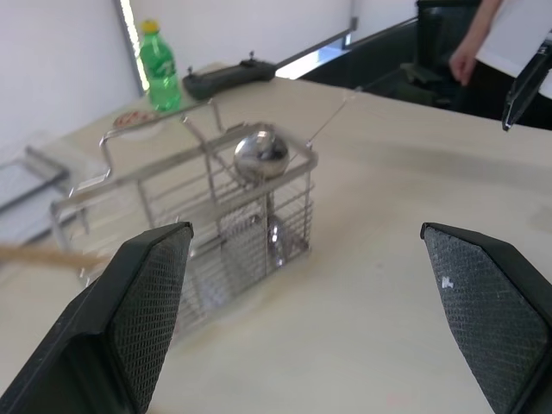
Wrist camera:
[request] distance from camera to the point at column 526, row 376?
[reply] ~6.2 cm
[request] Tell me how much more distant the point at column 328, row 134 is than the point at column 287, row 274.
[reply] ~22.5 cm
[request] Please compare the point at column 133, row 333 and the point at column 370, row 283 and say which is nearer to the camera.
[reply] the point at column 133, row 333
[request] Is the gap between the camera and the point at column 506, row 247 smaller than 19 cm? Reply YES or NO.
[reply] YES
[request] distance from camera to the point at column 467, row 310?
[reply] ~8.1 cm
